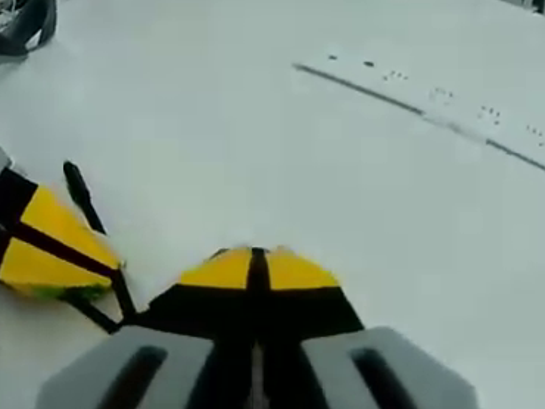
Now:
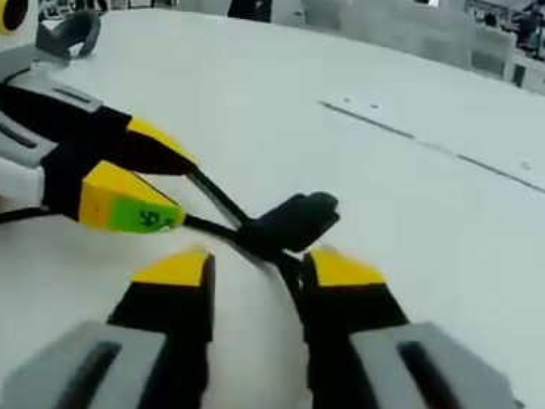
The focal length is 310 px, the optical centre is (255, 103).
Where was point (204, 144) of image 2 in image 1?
[124, 164]
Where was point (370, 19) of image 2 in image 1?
out of view
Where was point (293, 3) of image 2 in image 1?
out of view
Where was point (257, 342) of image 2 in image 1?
out of view
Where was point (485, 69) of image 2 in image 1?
out of view
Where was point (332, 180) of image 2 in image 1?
[280, 216]
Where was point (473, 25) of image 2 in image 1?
out of view
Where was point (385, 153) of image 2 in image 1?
[373, 152]
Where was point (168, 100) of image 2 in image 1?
[107, 94]
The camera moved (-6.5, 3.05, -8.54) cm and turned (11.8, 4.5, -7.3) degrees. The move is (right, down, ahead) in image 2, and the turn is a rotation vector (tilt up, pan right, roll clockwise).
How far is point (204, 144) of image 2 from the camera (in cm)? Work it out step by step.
Same point in image 1: (124, 164)
Lens distortion: too large to triangulate
Depth by eye ≈ 25.8 cm
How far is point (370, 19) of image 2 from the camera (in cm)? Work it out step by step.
Same point in image 1: out of view, so can't triangulate
Depth by eye ≈ 98.0 cm
